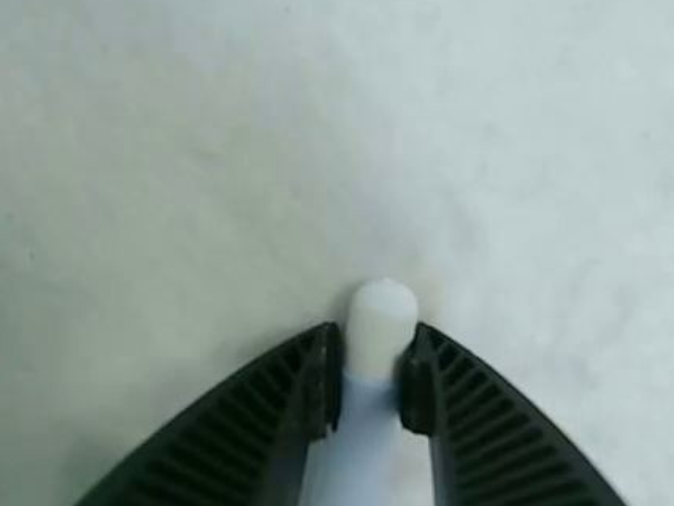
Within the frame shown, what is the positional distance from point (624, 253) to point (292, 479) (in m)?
0.08

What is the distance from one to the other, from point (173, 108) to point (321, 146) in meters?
0.03

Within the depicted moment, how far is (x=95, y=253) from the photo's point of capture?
0.15 m

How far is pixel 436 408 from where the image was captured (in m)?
0.11

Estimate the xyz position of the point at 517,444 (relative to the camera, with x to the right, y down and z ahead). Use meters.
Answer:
(0.025, 0.026, 0.098)

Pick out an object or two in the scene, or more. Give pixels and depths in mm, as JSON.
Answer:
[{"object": "white pen", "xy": [381, 318], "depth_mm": 135}]

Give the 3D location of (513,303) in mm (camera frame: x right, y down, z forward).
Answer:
(36, 10, 142)

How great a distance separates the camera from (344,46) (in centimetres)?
13.1

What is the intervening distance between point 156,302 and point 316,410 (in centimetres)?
4.7

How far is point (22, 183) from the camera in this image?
0.474 ft

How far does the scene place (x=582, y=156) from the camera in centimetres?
13.4

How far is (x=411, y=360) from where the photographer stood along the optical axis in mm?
127

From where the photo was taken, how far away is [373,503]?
144mm

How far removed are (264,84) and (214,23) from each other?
14 mm

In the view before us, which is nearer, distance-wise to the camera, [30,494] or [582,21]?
[582,21]

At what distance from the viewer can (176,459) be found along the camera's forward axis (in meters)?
0.10
